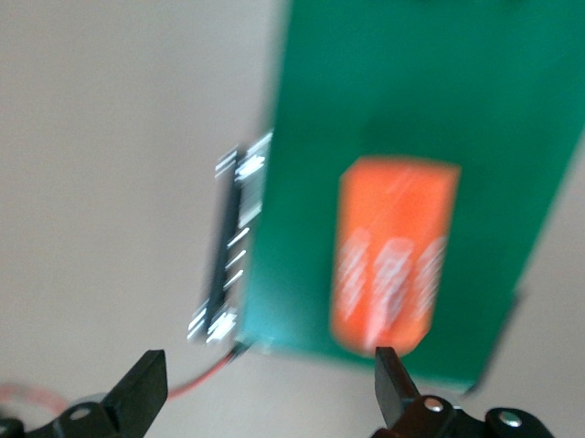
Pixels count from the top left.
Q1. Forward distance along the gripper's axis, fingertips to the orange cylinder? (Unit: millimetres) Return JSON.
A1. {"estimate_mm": 10}

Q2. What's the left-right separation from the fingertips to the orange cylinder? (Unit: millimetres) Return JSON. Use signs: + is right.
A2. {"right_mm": 58}

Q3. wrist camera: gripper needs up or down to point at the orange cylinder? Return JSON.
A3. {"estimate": "up"}

